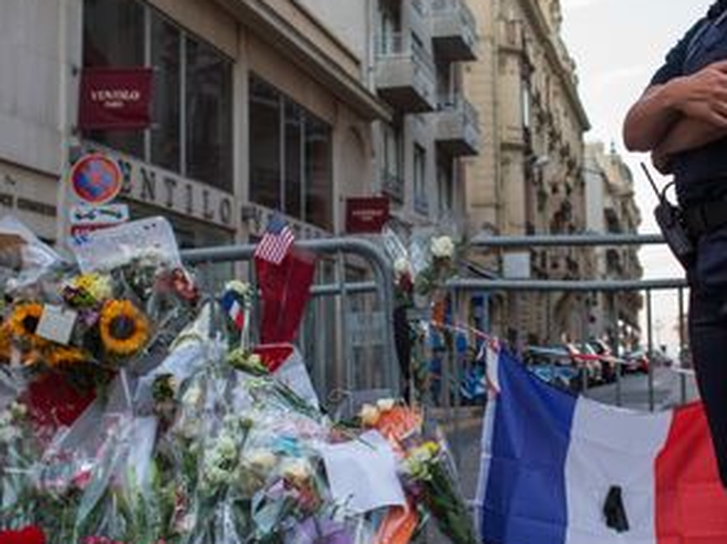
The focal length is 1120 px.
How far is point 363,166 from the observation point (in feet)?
88.3

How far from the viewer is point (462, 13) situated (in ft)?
109

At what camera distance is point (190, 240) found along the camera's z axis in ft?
59.0

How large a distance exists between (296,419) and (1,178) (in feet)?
35.2

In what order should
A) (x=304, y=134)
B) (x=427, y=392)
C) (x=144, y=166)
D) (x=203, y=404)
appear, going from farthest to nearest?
(x=304, y=134) → (x=144, y=166) → (x=427, y=392) → (x=203, y=404)

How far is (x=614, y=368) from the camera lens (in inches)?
185

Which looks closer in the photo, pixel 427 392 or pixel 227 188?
pixel 427 392

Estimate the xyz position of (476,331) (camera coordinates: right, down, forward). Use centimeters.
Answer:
(47, 25, 461)

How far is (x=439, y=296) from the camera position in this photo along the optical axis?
423 cm

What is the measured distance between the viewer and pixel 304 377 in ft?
13.0

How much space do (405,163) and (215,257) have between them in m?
26.1

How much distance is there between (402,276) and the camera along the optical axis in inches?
160

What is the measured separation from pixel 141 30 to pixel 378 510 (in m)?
14.7

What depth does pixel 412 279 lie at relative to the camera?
4035mm

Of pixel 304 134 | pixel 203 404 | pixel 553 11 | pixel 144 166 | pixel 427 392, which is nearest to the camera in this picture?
pixel 203 404

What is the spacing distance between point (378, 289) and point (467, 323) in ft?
2.40

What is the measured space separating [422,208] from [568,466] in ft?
91.7

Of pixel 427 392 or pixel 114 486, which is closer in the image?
pixel 114 486

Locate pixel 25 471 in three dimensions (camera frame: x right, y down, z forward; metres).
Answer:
(-1.08, 0.64, 3.71)

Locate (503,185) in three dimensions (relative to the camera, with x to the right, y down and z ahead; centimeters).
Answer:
(555, -341, 4385)

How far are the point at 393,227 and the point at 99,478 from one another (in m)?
1.37

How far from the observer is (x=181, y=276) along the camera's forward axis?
3933 mm

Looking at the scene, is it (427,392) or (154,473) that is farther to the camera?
(427,392)
